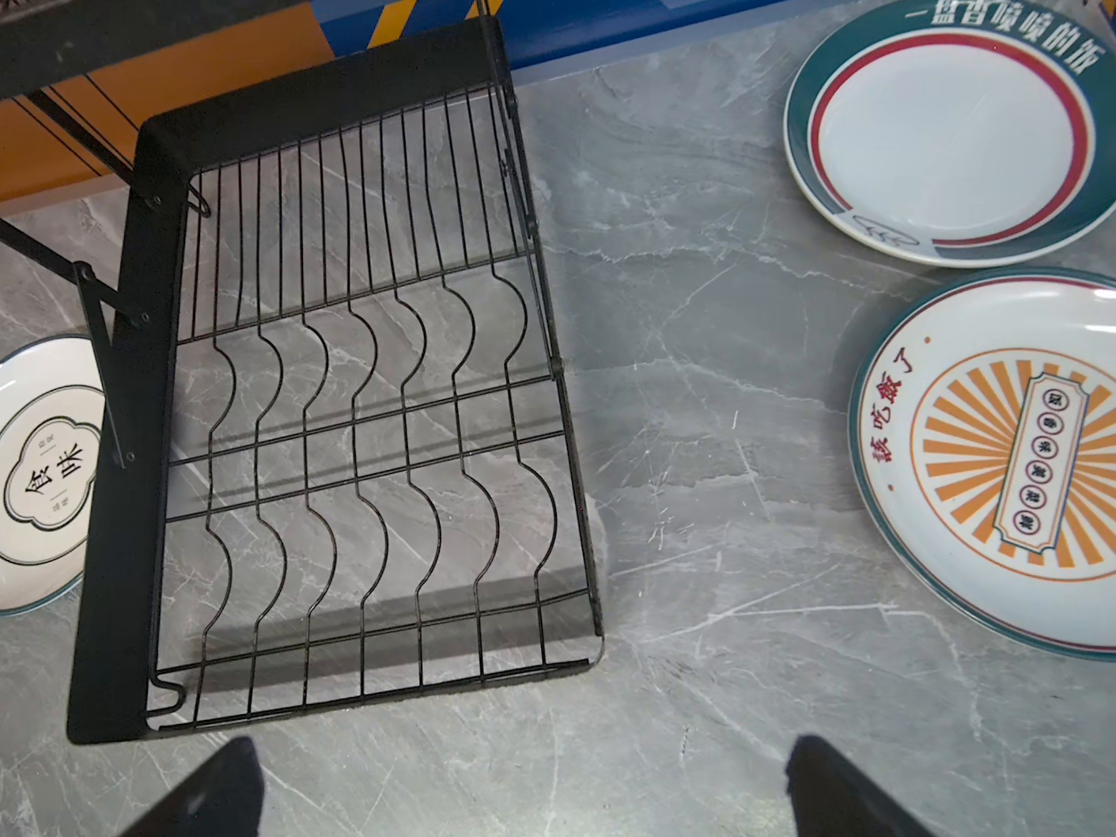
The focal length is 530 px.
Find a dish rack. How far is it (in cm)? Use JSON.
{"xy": [119, 576], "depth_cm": 32.0}
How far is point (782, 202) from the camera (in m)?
0.37
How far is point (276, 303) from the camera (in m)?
0.42
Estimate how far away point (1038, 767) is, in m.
0.27
